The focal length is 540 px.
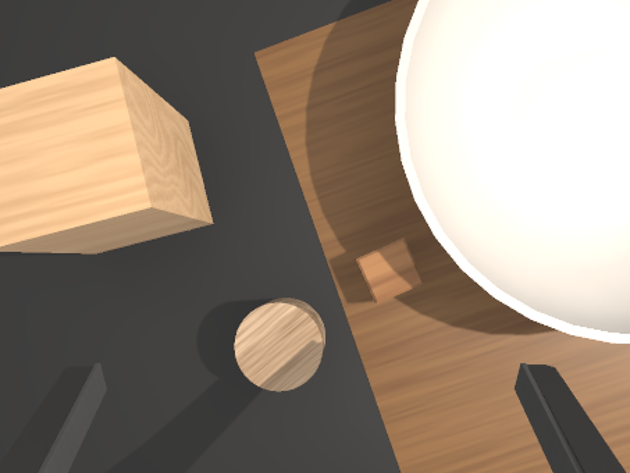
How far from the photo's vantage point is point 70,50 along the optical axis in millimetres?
219

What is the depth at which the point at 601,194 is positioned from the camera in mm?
199

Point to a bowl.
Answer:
(593,125)

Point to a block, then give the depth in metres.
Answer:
[390,270], 0.192 metres

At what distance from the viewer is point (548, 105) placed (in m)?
0.202

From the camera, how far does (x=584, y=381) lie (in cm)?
20.1

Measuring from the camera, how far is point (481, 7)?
0.193 meters

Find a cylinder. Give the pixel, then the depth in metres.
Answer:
(280, 344), 0.184 metres

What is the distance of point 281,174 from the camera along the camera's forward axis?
21.2cm

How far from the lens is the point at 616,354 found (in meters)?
0.200
